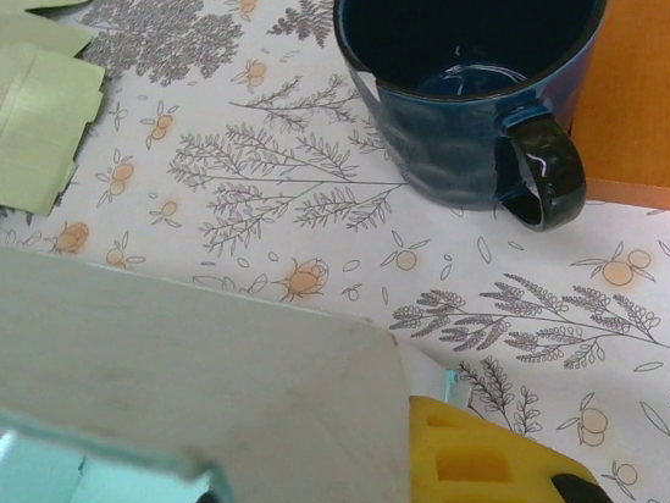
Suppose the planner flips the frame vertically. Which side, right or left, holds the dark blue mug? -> right
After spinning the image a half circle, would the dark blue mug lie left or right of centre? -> left
